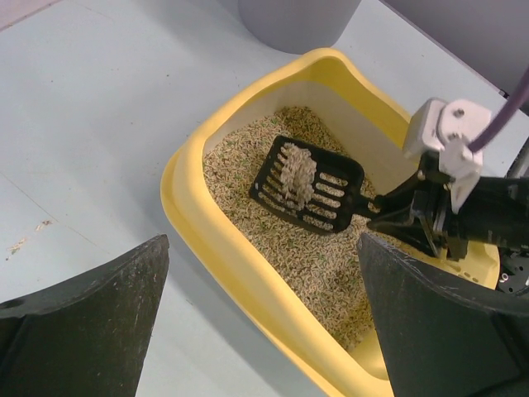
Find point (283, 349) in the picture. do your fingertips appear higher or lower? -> In the picture, the fingertips appear higher than point (283, 349).
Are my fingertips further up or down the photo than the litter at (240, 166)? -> In the photo, the fingertips appear further down.
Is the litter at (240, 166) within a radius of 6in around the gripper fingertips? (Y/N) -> N
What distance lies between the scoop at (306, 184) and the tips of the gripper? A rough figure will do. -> The scoop at (306, 184) is 9in away.
